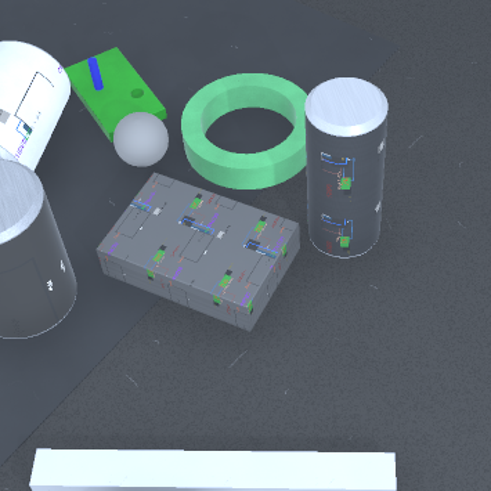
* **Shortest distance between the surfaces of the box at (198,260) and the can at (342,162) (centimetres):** 1.0 centimeters
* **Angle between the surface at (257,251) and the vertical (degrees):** 90 degrees
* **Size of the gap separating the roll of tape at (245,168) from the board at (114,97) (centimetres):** 2.2 centimeters
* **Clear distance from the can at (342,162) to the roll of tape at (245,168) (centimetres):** 4.1 centimeters
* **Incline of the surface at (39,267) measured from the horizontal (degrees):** 90 degrees
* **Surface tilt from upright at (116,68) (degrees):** 90 degrees
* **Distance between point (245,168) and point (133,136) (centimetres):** 8.9 centimeters
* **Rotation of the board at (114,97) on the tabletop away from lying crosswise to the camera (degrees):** 60 degrees
